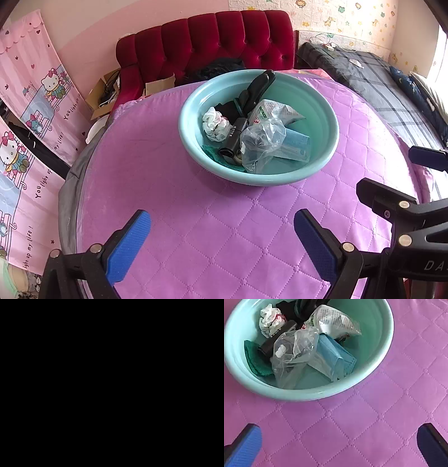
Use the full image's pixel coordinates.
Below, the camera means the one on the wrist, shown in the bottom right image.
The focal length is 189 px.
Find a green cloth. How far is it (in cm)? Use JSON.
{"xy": [253, 357], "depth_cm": 28.9}
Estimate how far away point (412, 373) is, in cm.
32.3
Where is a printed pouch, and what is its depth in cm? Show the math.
Pixel: (333, 321)
Edges: (314, 310), (350, 336)
Size in pixels = √((350 − 314)² + (336 − 310)²) = 44 px
True size ≈ 7.5 cm
Distance = focal length × true size ÷ size in pixels = 189 × 7.5 ÷ 44 = 32.2 cm
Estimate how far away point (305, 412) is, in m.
0.30
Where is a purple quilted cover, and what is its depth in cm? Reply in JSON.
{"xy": [344, 464], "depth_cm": 25.3}
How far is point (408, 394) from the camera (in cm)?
30.3
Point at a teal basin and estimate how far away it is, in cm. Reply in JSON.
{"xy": [375, 317], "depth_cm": 30.0}
